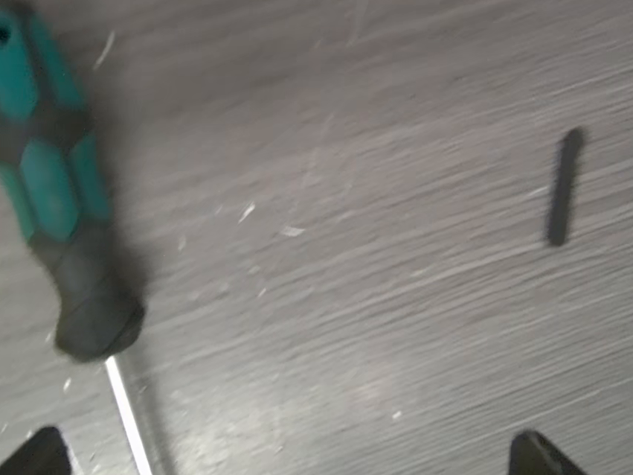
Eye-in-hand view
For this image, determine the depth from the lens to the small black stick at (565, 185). Close to 19.5 cm.
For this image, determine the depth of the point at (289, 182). Close to 18.0 cm.
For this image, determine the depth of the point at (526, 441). Close to 9.9 cm.
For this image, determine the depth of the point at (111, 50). Close to 16.3 cm.
